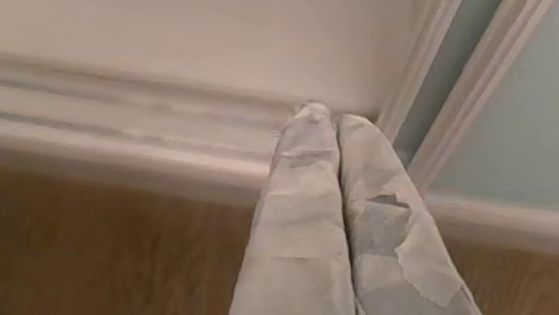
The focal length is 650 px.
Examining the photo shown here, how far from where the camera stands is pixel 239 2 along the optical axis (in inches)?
30.85

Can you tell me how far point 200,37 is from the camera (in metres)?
0.760

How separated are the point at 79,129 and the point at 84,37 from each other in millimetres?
115

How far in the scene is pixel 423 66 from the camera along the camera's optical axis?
54.2cm

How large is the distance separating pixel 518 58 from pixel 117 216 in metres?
0.471

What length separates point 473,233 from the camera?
0.753 meters

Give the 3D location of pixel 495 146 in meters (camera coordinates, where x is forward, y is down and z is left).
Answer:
(0.586, -0.010, -0.194)

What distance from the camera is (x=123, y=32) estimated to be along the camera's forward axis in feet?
2.476

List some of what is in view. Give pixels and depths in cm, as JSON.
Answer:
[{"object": "ribbed metal floor track", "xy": [9, 101], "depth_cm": 71.5}]

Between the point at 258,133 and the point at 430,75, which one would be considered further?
the point at 258,133

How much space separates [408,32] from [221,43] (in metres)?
0.224

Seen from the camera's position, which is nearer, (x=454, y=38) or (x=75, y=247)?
(x=454, y=38)

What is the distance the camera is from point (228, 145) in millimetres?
713

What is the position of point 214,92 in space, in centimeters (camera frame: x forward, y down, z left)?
(73.4, -7.3, 7.3)

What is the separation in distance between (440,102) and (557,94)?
0.101 metres

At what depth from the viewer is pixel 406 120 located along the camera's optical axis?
0.620 meters

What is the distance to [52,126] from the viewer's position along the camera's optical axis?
70.7 cm
